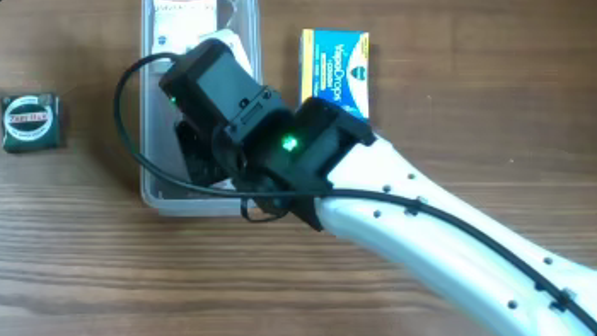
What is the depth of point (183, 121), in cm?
69.4
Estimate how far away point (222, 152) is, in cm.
64.9
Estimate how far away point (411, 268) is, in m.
0.49
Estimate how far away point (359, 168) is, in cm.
50.7
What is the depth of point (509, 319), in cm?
43.3
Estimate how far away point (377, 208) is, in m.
0.49
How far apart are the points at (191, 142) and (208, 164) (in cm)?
2.6
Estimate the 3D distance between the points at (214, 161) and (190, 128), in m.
0.04
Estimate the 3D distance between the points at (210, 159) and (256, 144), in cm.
12.9
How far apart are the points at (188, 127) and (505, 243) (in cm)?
31.1
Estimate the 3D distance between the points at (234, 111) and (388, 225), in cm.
14.7
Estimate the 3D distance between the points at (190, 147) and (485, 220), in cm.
29.4
